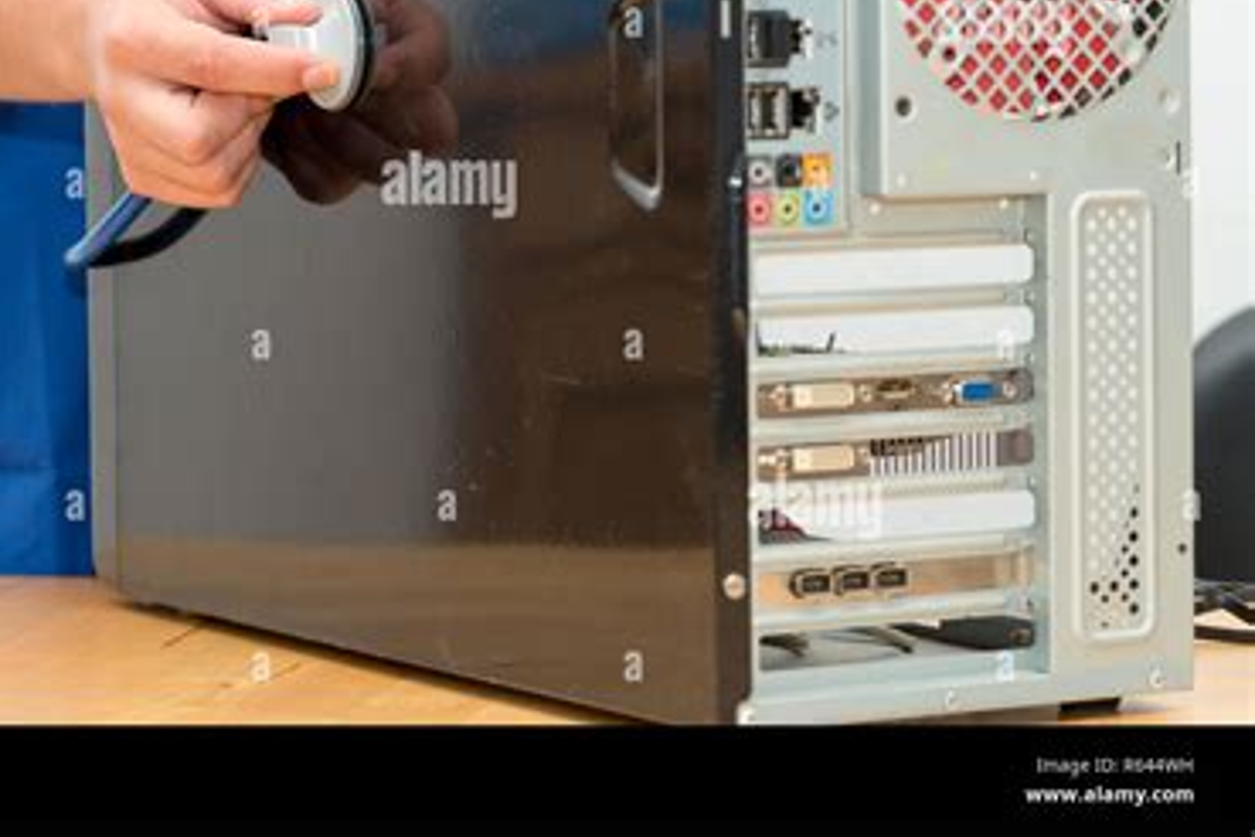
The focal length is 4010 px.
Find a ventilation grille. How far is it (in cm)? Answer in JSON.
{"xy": [1113, 413], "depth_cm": 135.6}
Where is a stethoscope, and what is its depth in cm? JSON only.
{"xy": [311, 39], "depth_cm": 140.7}
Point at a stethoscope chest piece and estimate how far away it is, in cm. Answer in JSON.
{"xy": [335, 42], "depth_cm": 140.9}
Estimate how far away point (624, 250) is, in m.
1.325
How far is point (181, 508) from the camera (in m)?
1.582
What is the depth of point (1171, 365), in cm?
136.4
